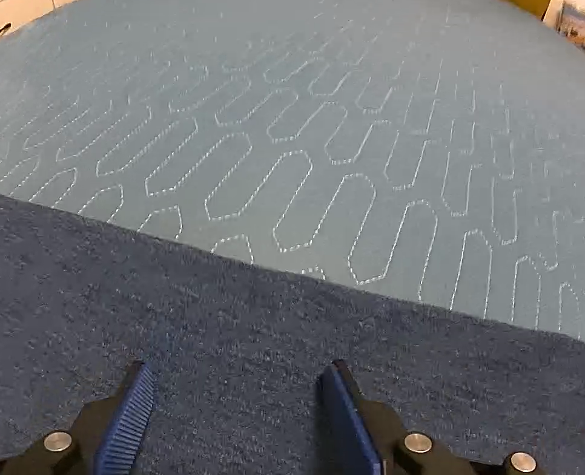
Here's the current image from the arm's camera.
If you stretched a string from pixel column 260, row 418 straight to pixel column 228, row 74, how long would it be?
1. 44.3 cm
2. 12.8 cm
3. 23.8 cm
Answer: 3
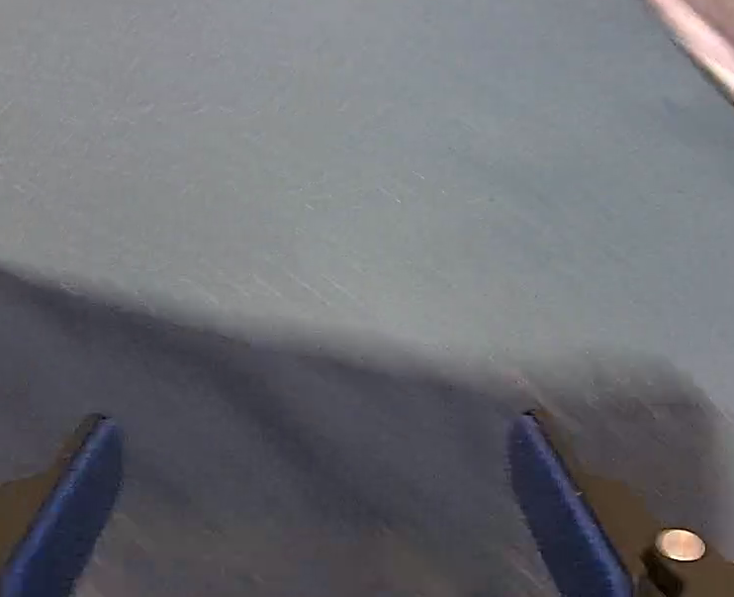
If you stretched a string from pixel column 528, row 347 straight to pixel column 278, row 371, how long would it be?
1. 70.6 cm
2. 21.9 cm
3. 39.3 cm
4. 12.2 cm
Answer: 4
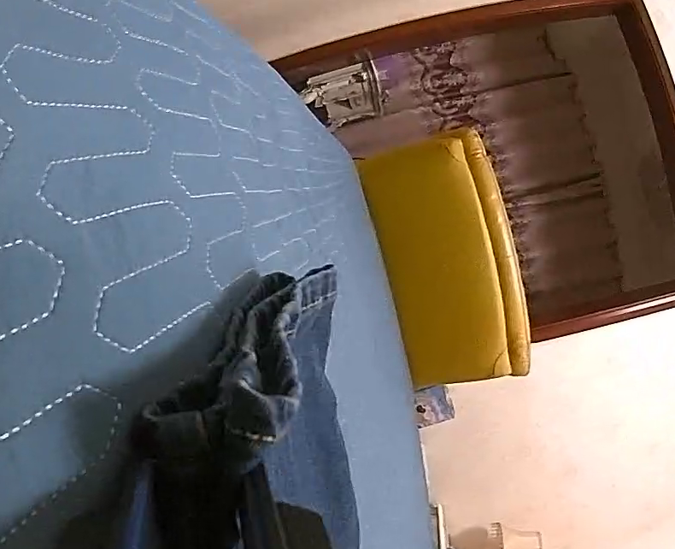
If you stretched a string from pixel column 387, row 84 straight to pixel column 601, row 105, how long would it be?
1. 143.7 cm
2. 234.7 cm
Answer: 1
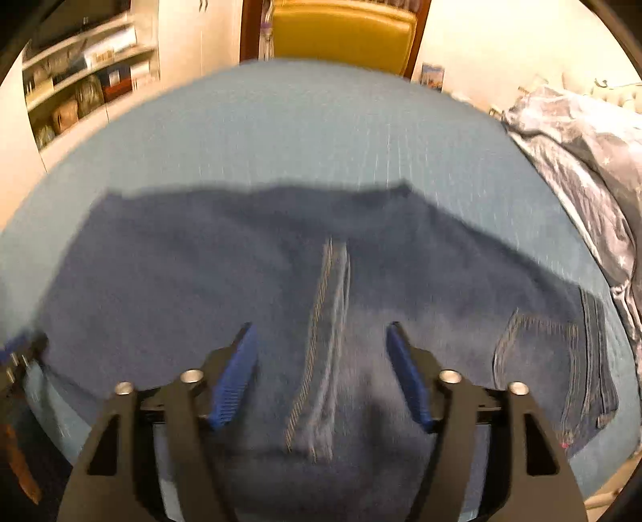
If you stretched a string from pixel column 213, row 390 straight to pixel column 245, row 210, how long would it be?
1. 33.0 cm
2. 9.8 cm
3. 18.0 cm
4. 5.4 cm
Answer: 3
